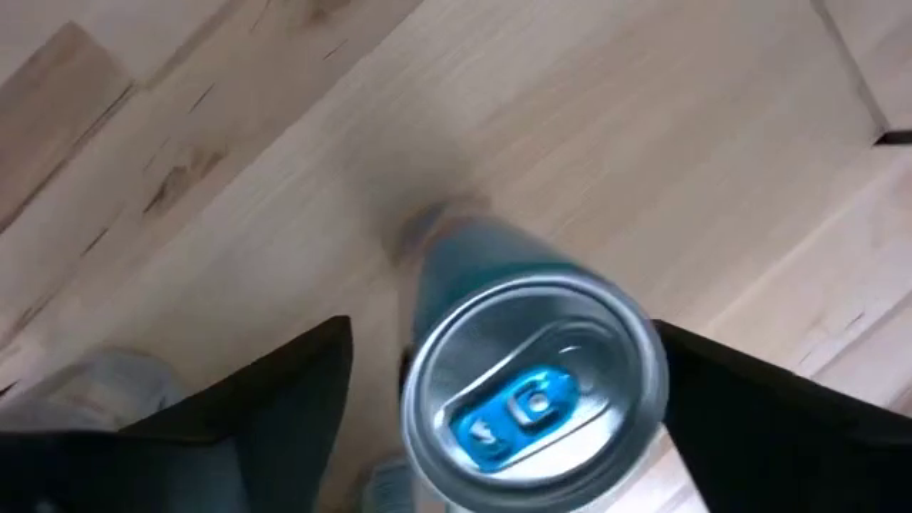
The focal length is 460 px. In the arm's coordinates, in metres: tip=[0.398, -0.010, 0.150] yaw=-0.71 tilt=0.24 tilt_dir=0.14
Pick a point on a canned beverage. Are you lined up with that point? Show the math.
Canned beverage: pixel (536, 389)
Spot straight below the gripper: (509, 334)
Offset right in the picture ≈ 0.000 m
Offset up in the picture ≈ -0.004 m
Picture right, in the arm's axes = (cos(yaw), sin(yaw)) = (cos(-0.71), sin(-0.71)) = (0.758, -0.652)
Picture up, in the arm's axes = (-sin(yaw), cos(yaw)) = (0.652, 0.758)
Move = offset right · picture right + offset up · picture up = 0.000 · (0.758, -0.652) + (-0.004) · (0.652, 0.758) = (-0.003, -0.003) m
New position = tip + move = (0.398, -0.010) + (-0.003, -0.003) = (0.395, -0.013) m
Length of the move = √((-0.003)² + (-0.003)²) = 0.004 m
Lined up (within 0.02 m)? 0.004 < 0.02, so yes
